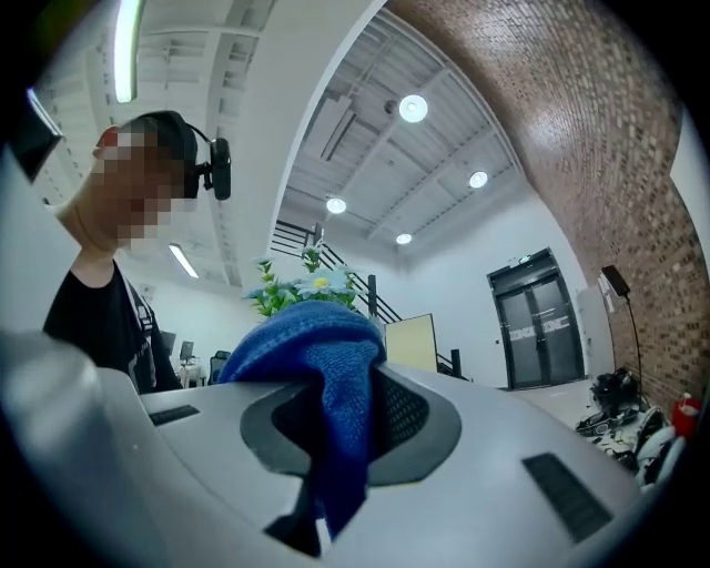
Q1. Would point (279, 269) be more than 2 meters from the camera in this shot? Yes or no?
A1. Yes

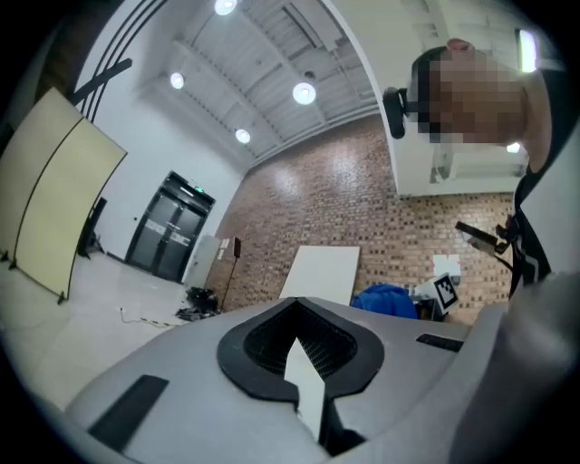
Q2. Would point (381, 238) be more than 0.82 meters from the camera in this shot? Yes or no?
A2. Yes

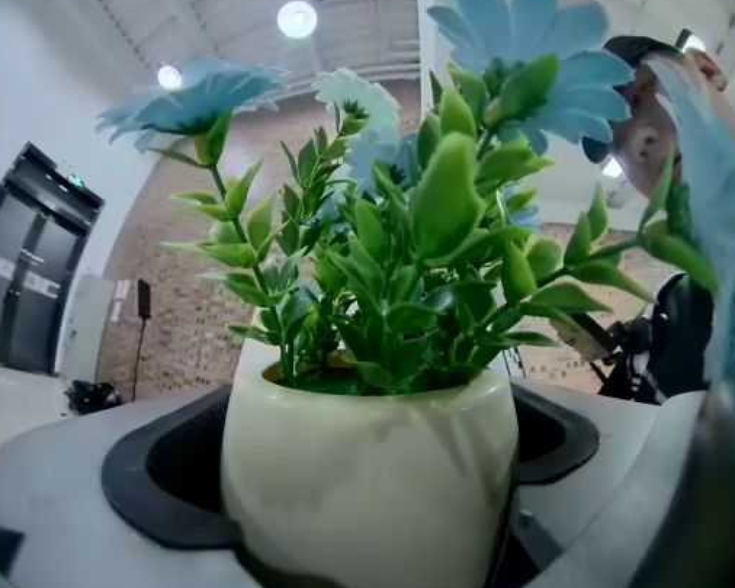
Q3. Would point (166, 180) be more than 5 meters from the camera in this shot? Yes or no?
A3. No

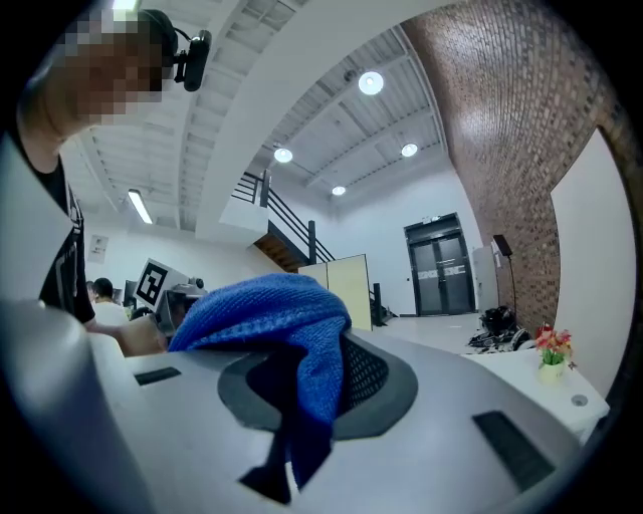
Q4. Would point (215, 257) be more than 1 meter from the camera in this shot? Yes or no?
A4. Yes

